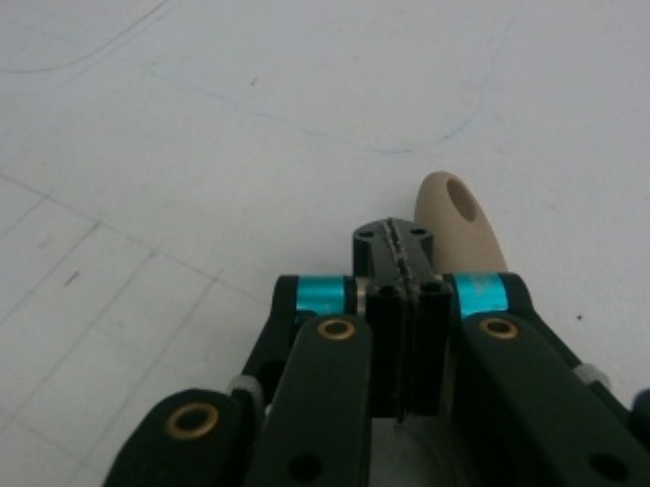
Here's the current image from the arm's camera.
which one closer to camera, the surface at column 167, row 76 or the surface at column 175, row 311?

The surface at column 175, row 311.

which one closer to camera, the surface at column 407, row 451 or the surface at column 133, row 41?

The surface at column 407, row 451.

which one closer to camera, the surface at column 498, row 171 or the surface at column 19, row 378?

The surface at column 19, row 378.

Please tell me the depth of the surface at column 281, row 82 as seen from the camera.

15.8cm.

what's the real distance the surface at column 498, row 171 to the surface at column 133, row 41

14.3cm.

